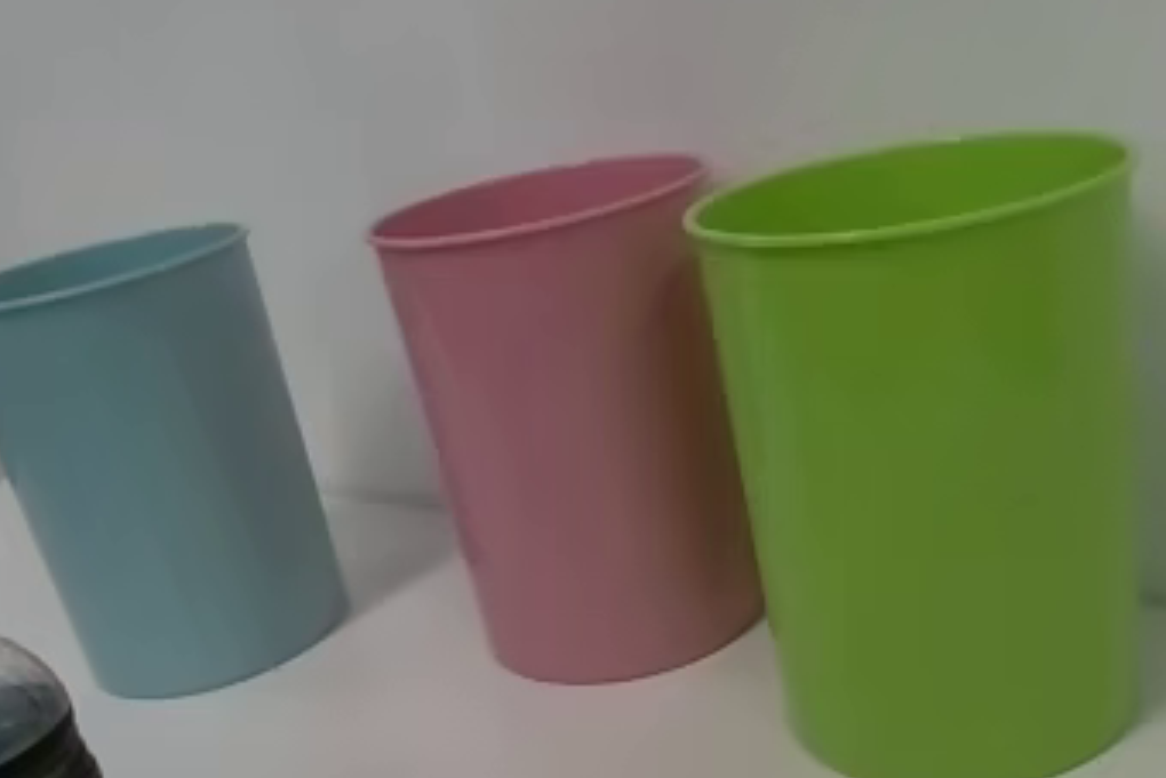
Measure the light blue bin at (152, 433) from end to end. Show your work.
Physical size ≈ 26.0 cm
Endpoints: (85, 247), (208, 686)
Size in the image = √((208 − 85)² + (686 − 247)²) = 456 px
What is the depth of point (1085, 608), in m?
0.501
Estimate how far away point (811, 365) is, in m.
0.465
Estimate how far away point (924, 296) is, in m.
0.436
